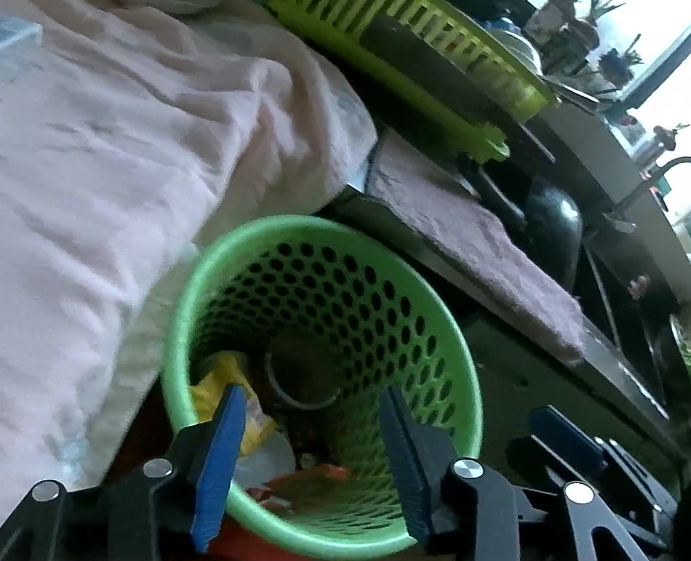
From this vantage point, how far off is the pink cloth at (59, 142) (inches)? Digits only.
=> 7.4
Range to the green perforated waste basket at (360, 293) (inches)? Digits only.
=> 15.4
How far apart, point to point, are the green perforated waste basket at (360, 293) and the lime dish rack at (416, 24) (inches)? Digits only.
=> 13.4
Determine the distance from the pink cloth at (59, 142) to point (632, 360). (in inches) Digits only.
=> 37.4
Quick one: depth of the lime dish rack at (416, 24) (inches)? Digits only.
=> 15.8
